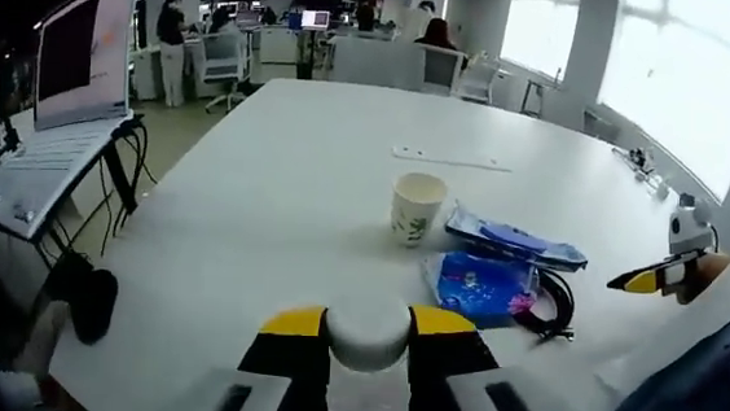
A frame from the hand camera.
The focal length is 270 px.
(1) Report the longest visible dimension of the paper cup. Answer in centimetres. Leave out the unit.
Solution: 9.5
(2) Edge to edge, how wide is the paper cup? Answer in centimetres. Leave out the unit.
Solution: 5.7
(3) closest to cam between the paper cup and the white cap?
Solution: white cap
